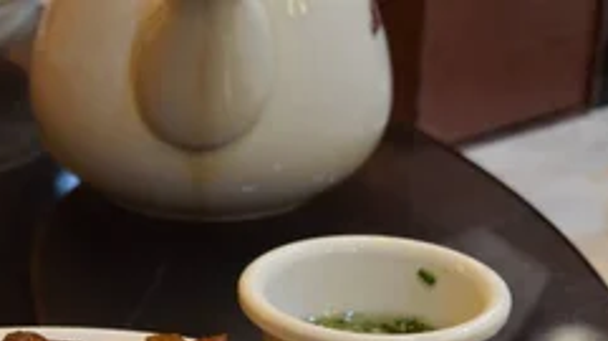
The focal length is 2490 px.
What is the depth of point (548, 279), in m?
0.904
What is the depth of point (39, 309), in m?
0.870
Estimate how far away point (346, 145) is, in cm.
89.3
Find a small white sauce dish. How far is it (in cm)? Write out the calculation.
Location: (382, 296)
Edge pixels: (238, 281), (490, 337)
Size in the image = √((490 − 238)² + (337 − 281)²) = 258 px
Physical size ≈ 8.2 cm
Distance from the camera = focal length × physical size ÷ size in the image = 2490 × 8.2 ÷ 258 = 79.1 cm
